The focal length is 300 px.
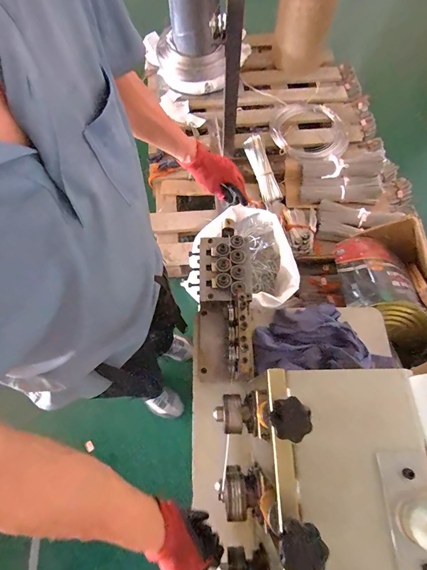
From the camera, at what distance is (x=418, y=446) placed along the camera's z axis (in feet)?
1.346

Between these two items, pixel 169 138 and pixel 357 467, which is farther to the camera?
pixel 169 138

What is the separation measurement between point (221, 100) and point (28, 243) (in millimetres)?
1573

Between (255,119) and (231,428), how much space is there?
1.563 meters

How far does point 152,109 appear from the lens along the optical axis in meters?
0.532

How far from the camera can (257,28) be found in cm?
173.3

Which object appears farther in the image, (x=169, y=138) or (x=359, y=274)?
(x=359, y=274)

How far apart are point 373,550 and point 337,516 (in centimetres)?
4.6

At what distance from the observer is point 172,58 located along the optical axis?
151.7cm

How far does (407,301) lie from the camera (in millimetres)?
858

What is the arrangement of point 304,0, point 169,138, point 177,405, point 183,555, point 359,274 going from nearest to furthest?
point 183,555, point 169,138, point 359,274, point 177,405, point 304,0

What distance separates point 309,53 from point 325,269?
4.195 feet

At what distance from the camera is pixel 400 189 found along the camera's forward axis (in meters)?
1.359

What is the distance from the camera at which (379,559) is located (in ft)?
1.183

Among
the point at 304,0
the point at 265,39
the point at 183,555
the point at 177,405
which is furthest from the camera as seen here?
the point at 265,39

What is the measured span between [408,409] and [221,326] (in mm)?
384

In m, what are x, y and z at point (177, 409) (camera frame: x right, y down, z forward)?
(-0.141, 0.485, 1.172)

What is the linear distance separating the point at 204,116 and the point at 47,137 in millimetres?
1548

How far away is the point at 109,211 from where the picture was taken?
0.299m

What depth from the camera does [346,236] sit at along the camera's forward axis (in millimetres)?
1171

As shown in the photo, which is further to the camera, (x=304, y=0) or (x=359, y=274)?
(x=304, y=0)

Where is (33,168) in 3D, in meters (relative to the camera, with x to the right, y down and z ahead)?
(-0.123, -0.079, 0.206)

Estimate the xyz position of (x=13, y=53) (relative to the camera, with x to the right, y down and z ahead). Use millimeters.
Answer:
(-118, -137, 178)
